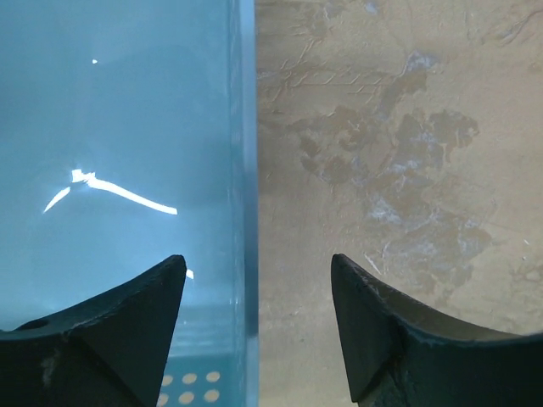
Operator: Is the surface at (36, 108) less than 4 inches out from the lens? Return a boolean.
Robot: false
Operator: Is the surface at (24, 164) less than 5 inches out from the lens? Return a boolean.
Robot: false
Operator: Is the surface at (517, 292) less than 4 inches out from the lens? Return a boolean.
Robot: false
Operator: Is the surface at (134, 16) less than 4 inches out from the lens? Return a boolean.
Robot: false
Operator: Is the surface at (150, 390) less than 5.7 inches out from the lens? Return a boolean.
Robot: true
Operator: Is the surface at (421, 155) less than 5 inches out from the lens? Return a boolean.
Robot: false
